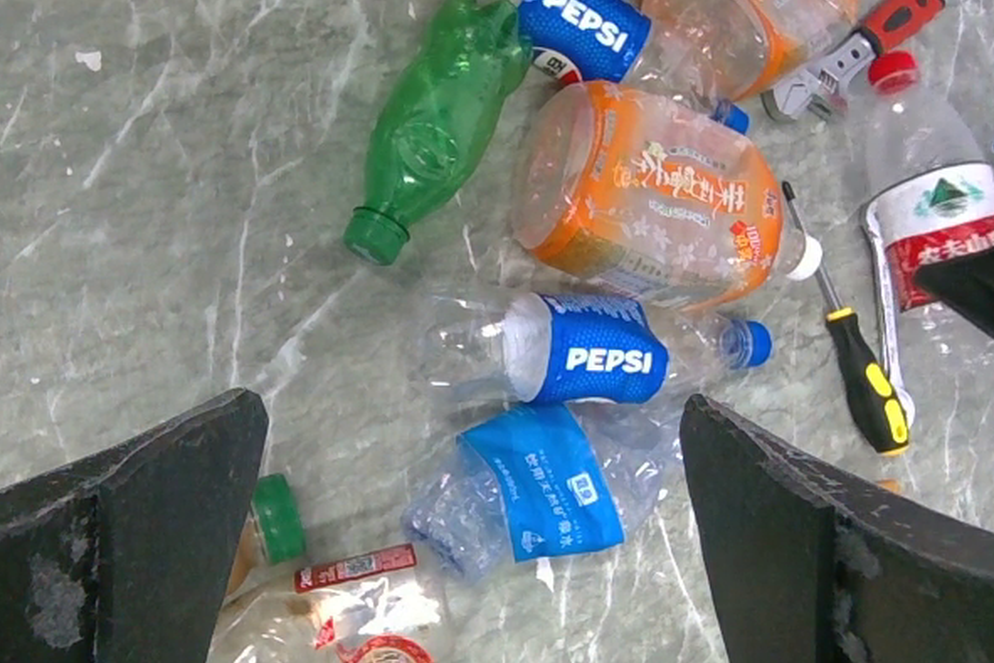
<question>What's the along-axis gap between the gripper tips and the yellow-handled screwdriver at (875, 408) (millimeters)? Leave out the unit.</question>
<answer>181</answer>
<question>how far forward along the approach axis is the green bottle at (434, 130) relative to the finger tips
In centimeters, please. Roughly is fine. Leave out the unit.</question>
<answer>23</answer>
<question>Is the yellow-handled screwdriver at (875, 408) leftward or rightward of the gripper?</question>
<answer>right</answer>
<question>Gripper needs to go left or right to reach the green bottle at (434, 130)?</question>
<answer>left</answer>
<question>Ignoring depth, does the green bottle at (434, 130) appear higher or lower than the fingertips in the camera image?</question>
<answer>higher</answer>
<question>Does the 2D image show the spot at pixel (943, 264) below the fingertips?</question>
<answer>no</answer>
